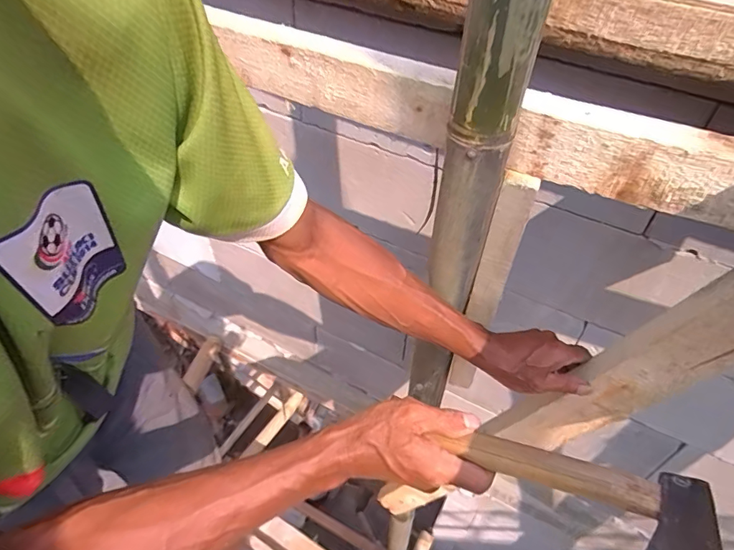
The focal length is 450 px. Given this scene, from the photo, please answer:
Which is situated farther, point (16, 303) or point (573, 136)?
point (573, 136)

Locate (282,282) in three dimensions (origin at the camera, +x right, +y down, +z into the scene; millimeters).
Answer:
(-216, 20, 1194)

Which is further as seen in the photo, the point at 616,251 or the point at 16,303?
the point at 616,251

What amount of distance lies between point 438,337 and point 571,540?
3.942ft

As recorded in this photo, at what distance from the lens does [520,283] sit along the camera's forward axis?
80.3 cm

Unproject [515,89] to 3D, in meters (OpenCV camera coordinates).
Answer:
(0.113, -0.140, 0.335)

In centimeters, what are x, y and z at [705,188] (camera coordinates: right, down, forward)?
(28.0, -7.2, 35.5)

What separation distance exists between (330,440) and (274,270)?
84.2 cm

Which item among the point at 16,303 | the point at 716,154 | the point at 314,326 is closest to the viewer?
the point at 16,303

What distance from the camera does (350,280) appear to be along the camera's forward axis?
0.444m

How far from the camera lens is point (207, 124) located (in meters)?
0.272

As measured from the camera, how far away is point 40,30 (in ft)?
0.614

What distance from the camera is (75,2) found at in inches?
7.43

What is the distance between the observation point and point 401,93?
445 millimetres

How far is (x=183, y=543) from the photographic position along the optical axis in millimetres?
328

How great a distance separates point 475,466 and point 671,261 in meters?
0.474

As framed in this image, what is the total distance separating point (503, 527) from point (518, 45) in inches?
62.49

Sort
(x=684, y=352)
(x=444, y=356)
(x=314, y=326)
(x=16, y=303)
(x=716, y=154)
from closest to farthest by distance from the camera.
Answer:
(x=16, y=303), (x=716, y=154), (x=684, y=352), (x=444, y=356), (x=314, y=326)

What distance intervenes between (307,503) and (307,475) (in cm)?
186.1

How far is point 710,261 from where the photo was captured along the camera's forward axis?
1.945 ft

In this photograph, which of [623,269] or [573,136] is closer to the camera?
[573,136]

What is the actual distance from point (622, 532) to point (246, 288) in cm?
119.6

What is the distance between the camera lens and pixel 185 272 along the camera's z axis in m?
1.457
